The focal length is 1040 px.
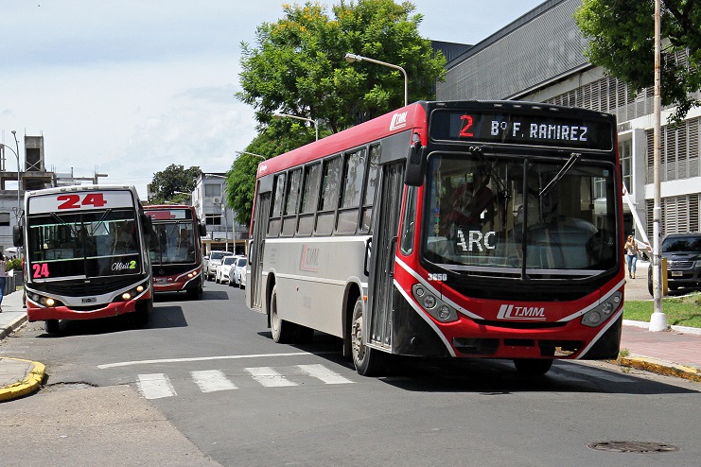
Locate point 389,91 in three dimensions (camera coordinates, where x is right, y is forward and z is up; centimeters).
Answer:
(192, 5193, 707)

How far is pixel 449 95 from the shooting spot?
71400mm

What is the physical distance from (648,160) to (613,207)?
3868 cm

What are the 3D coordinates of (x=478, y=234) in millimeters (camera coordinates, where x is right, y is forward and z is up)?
(1417, 11630, -16)

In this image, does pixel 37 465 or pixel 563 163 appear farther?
pixel 563 163

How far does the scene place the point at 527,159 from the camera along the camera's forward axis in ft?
38.8

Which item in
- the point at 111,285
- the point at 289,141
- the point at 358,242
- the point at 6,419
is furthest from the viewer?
the point at 289,141

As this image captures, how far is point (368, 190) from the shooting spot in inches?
528

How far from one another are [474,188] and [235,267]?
1545 inches

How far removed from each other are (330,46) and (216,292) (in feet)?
53.0

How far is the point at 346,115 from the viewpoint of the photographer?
5296cm

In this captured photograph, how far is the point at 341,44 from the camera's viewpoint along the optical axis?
5273cm

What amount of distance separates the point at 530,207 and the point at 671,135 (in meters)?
37.6

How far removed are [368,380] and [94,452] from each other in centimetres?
487

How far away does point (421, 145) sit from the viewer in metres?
11.7

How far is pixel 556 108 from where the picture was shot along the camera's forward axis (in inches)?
481

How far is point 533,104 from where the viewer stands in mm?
11994

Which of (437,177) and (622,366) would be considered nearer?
(437,177)

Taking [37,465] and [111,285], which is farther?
[111,285]

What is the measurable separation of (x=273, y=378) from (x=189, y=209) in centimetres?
2527

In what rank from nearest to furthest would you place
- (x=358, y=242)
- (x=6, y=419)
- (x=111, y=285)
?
(x=6, y=419)
(x=358, y=242)
(x=111, y=285)

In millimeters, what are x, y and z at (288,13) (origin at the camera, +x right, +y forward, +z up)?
(-3351, 56004, 11800)

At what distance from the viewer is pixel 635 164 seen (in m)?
49.2
